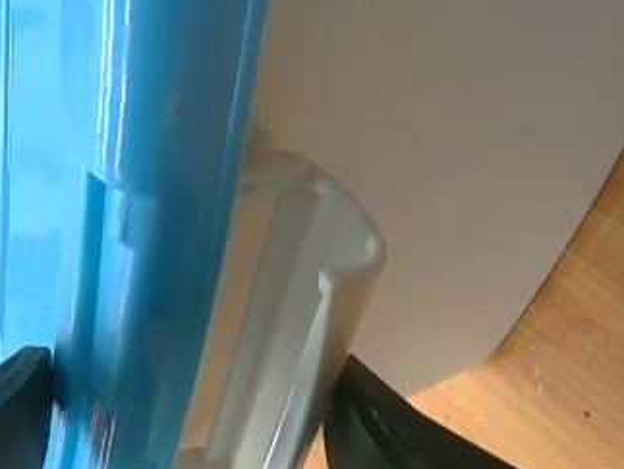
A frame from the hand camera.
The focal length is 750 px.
Comparing pixel [395, 450] with pixel [20, 51], the nearer to the camera is pixel [395, 450].
The depth of pixel [321, 112] is 15.6 cm.
Measured from the camera, the farther of pixel [329, 379] and pixel [315, 155] is pixel [315, 155].
The z-distance from the camera to pixel [321, 41] is 14.6 cm.
